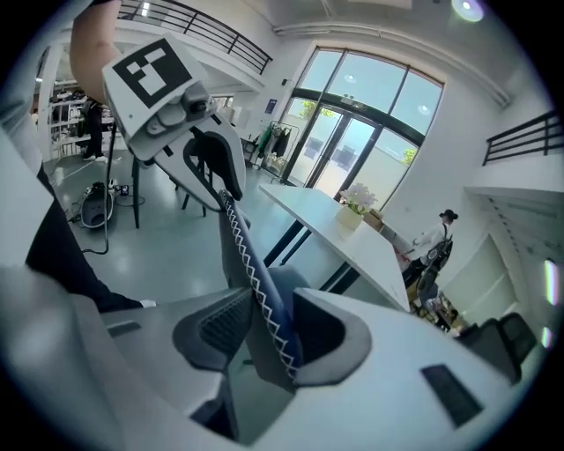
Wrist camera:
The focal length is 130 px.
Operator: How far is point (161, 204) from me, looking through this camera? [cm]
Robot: approx. 119.3 cm
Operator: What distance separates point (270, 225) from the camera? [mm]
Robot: approx. 1880 mm
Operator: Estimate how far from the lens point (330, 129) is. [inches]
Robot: approx. 107.9 in
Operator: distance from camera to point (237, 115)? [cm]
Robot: approx. 342.7 cm
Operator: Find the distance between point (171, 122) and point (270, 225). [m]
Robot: approx. 1.799 m
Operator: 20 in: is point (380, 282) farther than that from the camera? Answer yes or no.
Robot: no
